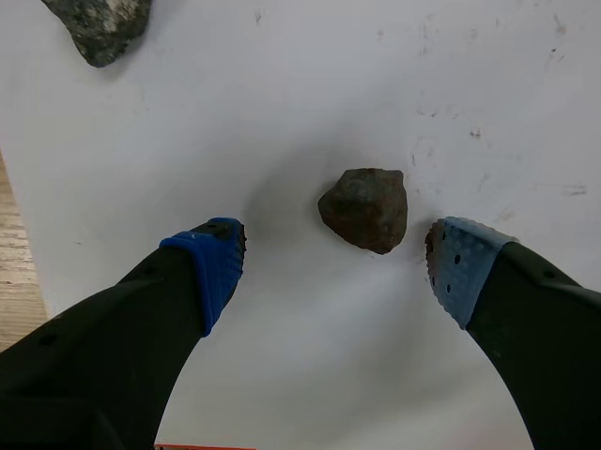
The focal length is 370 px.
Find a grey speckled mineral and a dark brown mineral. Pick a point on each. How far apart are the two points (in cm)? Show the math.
Grey speckled mineral: pixel (99, 22), depth ≈ 8.3 cm
Dark brown mineral: pixel (365, 209), depth ≈ 9.9 cm
Difference across the image ≈ 7.6 cm
Depth difference = 9.9 - 8.3 = 1.6 cm
Total distance = √(difference across the image² + depth difference²) = √(7.6² + 1.6²) = 7.8 cm
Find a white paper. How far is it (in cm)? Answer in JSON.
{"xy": [394, 84], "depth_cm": 10.0}
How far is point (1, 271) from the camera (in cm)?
13.4
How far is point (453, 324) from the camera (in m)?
0.13
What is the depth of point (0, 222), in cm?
12.5
